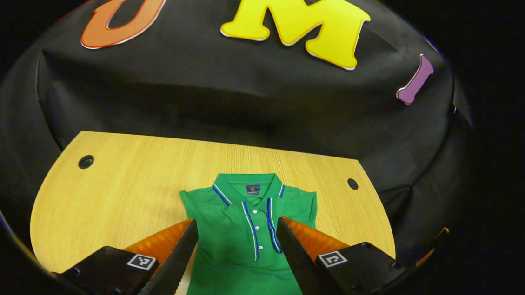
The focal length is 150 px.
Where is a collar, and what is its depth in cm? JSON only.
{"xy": [232, 198], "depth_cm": 28.8}
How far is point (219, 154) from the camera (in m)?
0.379
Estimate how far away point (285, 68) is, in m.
0.247
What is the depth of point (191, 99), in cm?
30.3
